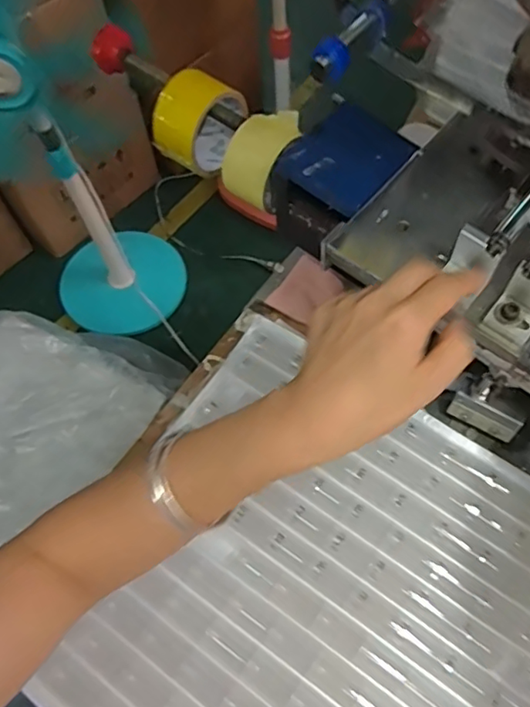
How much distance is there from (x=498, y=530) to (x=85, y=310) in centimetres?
110.6

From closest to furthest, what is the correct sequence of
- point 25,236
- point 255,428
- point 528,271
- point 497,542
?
1. point 255,428
2. point 528,271
3. point 497,542
4. point 25,236

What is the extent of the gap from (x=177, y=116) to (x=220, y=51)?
0.923 meters

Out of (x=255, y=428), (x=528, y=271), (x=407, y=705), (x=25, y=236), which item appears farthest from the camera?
(x=25, y=236)

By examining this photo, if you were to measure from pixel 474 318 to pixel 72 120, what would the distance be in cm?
107.2

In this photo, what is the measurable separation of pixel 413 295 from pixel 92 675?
343 millimetres

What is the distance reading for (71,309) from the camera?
134.0cm

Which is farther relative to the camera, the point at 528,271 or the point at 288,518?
the point at 288,518

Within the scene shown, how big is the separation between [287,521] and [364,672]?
0.396 ft

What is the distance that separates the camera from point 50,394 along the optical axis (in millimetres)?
835

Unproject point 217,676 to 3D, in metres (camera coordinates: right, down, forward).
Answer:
(-0.033, 0.230, 0.398)

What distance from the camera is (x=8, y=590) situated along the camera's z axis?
11.67 inches

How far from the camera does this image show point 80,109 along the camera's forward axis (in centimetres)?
119.7

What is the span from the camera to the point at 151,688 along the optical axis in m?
0.398

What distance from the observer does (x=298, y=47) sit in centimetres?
117.3

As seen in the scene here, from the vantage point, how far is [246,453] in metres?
0.292

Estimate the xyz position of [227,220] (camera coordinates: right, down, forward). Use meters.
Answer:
(-0.088, -0.321, 1.416)

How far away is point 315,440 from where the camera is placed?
287mm

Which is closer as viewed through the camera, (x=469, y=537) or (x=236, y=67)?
(x=469, y=537)

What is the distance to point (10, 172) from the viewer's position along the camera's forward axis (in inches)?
45.85

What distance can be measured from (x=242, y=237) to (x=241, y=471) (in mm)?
1148

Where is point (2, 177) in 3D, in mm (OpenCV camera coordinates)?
(-501, -335, 1166)

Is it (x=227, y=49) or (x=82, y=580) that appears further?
(x=227, y=49)
